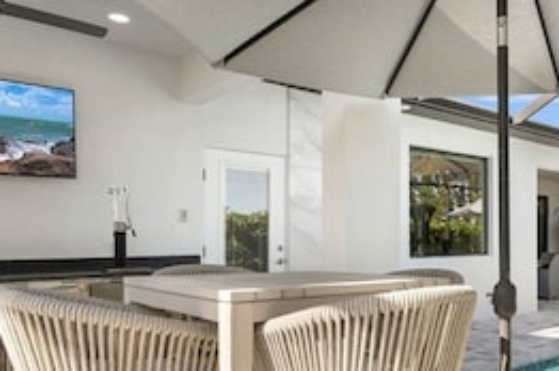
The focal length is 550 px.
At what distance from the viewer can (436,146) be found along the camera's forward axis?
7.22 metres

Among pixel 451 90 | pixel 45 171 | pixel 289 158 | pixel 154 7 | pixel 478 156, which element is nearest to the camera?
pixel 154 7

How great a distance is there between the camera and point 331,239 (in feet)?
11.6

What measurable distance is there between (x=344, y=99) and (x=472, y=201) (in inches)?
190

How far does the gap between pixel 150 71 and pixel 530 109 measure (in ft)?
15.2

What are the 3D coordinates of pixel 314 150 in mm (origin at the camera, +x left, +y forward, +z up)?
(-470, 6452, 384)

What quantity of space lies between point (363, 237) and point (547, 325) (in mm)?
4516

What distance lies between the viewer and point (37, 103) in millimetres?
4928

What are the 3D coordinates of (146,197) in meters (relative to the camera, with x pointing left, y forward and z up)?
(1.18, 5.45, -0.14)

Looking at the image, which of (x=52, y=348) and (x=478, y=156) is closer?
(x=52, y=348)

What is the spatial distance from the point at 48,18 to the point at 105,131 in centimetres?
178

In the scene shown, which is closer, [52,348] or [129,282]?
[52,348]

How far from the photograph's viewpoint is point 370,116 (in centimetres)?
357

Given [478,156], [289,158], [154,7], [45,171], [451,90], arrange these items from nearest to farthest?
[154,7] < [451,90] < [45,171] < [289,158] < [478,156]

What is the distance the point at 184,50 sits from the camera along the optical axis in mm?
5445

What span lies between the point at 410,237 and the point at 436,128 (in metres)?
1.51

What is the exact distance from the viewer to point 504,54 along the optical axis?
67.9 inches

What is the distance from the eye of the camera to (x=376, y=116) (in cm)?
357

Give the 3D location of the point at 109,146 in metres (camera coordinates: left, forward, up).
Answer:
(1.45, 5.31, 0.32)

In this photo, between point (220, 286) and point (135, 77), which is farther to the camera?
point (135, 77)

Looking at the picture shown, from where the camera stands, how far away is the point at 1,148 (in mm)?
4753

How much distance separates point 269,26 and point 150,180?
10.5 feet

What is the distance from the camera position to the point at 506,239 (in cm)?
166
